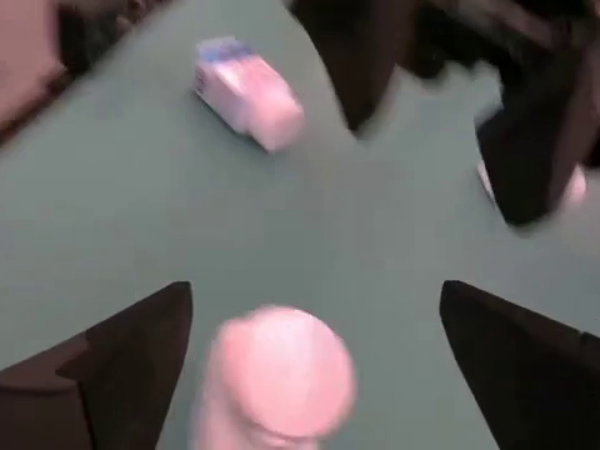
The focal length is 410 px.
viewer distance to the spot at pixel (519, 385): 7.9 centimeters
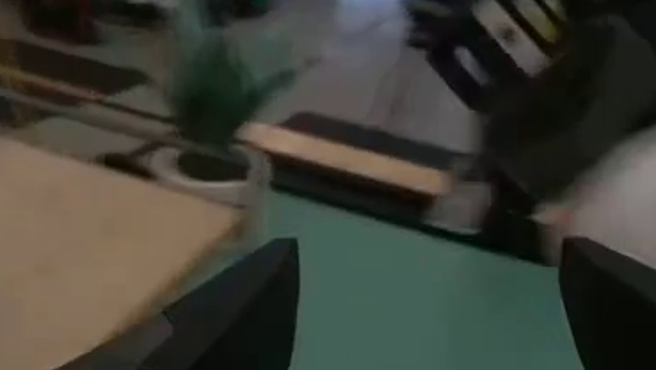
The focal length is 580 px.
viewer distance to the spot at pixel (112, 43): 381.5 centimeters
